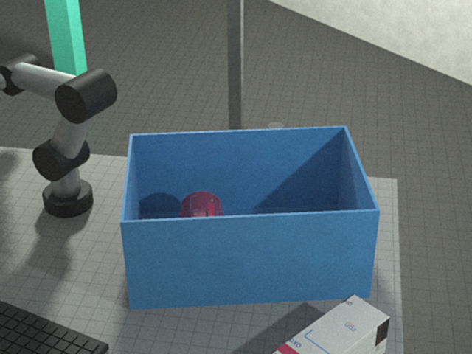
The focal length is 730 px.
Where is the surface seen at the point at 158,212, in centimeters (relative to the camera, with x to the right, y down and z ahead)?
(-14.3, 6.7, 135.8)

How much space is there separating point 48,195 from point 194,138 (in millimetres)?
303

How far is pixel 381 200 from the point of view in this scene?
1392 mm

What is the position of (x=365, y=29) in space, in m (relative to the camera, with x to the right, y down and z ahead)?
(0.750, -0.852, 4.224)

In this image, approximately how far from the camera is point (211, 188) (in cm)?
133.6

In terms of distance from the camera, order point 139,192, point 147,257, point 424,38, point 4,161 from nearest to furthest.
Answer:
point 147,257 < point 139,192 < point 4,161 < point 424,38

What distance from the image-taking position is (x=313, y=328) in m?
1.007

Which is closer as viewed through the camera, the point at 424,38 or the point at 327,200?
the point at 327,200

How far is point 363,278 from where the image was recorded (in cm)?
113.9

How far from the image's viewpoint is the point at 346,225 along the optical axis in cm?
108.1

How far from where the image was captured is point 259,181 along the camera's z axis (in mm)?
1334

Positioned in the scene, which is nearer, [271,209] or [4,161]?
[271,209]

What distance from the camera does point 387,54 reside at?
4.076 meters

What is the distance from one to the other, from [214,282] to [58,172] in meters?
0.368

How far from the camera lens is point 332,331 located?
3.287 ft

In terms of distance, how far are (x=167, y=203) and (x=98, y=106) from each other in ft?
0.806

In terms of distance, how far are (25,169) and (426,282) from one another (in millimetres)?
1493

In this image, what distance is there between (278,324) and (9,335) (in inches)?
15.75

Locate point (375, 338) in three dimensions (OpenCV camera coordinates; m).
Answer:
(0.195, 0.227, 1.020)

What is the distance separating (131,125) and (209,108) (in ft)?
1.284

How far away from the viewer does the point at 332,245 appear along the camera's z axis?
110.0 centimetres

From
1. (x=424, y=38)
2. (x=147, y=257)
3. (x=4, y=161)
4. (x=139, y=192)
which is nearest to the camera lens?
(x=147, y=257)

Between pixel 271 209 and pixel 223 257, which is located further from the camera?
pixel 271 209
